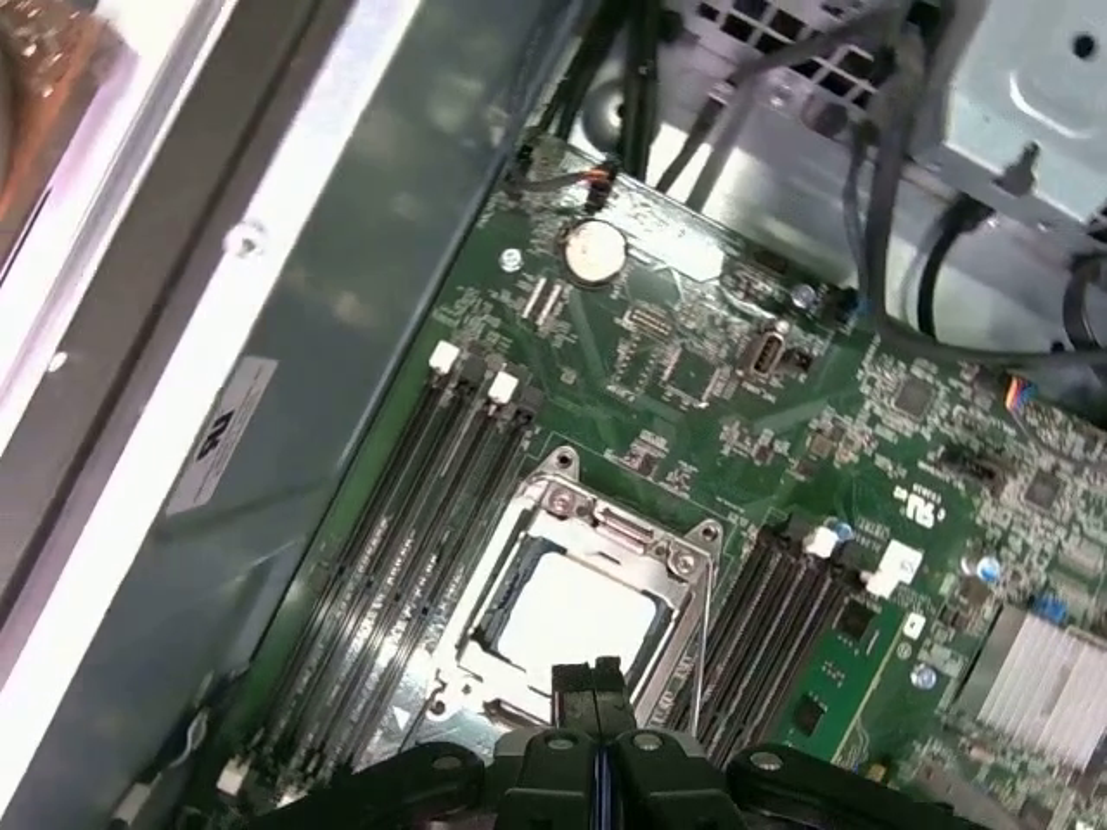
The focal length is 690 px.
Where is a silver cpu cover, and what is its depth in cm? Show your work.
Position in the image: (578, 580)
Edge pixels: (475, 567), (674, 668)
Size in pixels = √((674 - 475)² + (668 - 567)²) = 223 px
Physical size ≈ 7.6 cm
Distance = focal length · physical size / size in pixels = 690 · 7.6 / 223 = 23.5 cm
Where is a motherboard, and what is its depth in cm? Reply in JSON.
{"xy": [647, 450], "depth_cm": 23.4}
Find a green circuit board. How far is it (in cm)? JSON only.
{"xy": [886, 445], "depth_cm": 23.9}
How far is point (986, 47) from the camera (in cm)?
15.4
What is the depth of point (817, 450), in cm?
23.5
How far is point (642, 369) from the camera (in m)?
0.233
